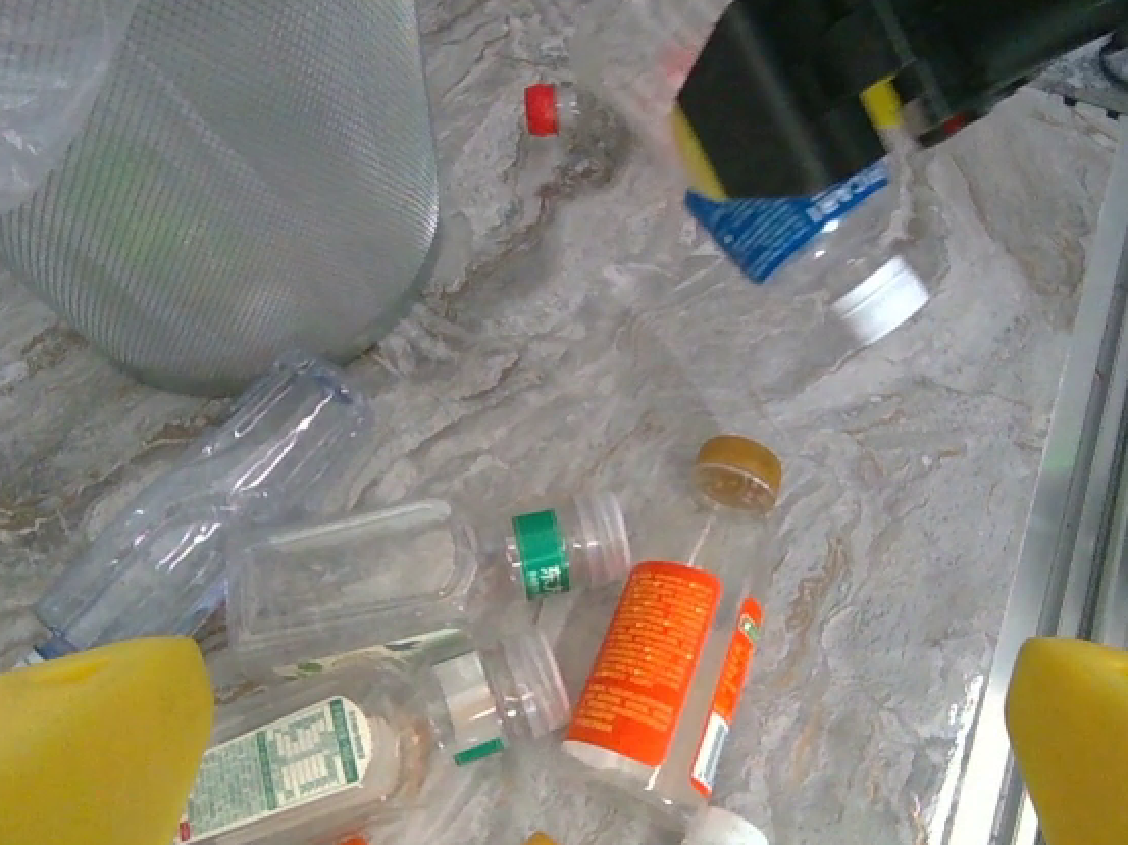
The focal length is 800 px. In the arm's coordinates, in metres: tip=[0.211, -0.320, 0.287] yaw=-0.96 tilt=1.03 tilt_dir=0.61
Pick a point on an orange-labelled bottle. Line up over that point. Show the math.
Orange-labelled bottle: at (647, 676)
Spot straight below the gripper: (608, 841)
Error right in the image ~ 0.014 m
Error up in the image ~ 0.050 m
Image right, in the arm's axes = (cos(yaw), sin(yaw)) = (cos(-0.96), sin(-0.96)) = (0.574, -0.819)
Image up, in the arm's axes = (-sin(yaw), cos(yaw)) = (0.819, 0.574)
Move = error right * image right + error up * image up = 0.014 * (0.574, -0.819) + 0.050 * (0.819, 0.574) = (0.049, 0.017) m
New position = tip + move = (0.211, -0.320) + (0.049, 0.017) = (0.260, -0.303) m
Distance to move = sqrt(0.049**2 + 0.017**2) = 0.052 m
Lined up already (within 0.02 m)? 0.052 >= 0.02, so no
